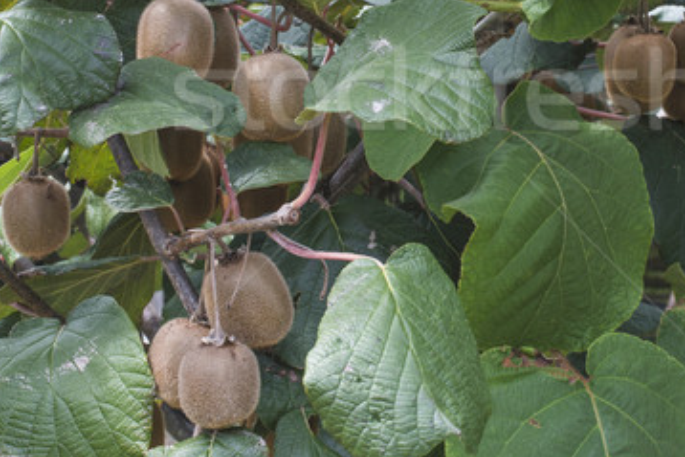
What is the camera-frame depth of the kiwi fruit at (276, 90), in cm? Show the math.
Edges: (272, 50), (272, 141)
Real span across the view ≈ 8.2 cm
Apparent span = 141 - 50 = 91 px
Focal length ≈ 1000 px
Distance = focal length × real span / apparent span = 1000 × 8.2 / 91 = 90.1 cm
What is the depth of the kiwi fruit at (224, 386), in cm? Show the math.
Edges: (215, 342), (215, 430)
Real span across the view ≈ 6.5 cm
Apparent span = 430 - 342 = 88 px
Distance = focal length × real span / apparent span = 1000 × 6.5 / 88 = 73.9 cm
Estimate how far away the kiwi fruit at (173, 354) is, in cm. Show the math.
Edges: (194, 318), (163, 402)
Real span across the view ≈ 7.1 cm
Apparent span = √((194 - 163)² + (402 - 318)²) = 90 px
Distance = focal length × real span / apparent span = 1000 × 7.1 / 90 = 78.9 cm
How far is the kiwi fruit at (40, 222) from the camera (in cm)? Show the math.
Edges: (35, 175), (35, 259)
Real span across the view ≈ 8.7 cm
Apparent span = 259 - 175 = 84 px
Distance = focal length × real span / apparent span = 1000 × 8.7 / 84 = 103.6 cm
